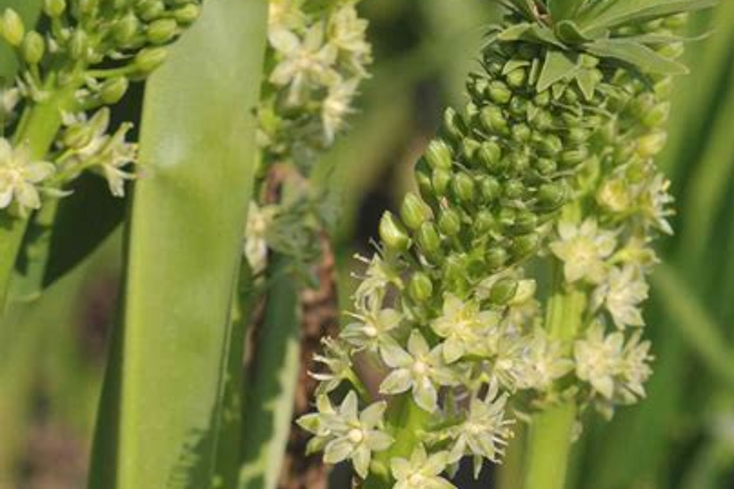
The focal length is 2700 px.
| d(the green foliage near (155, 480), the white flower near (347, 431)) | 10.1 centimetres |
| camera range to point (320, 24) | 78.0 centimetres |
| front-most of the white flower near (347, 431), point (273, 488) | The white flower near (347, 431) |
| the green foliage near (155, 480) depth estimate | 77.2 centimetres |
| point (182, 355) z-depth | 77.4 centimetres |
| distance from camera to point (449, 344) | 67.3 centimetres |
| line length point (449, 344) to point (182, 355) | 12.6 centimetres |
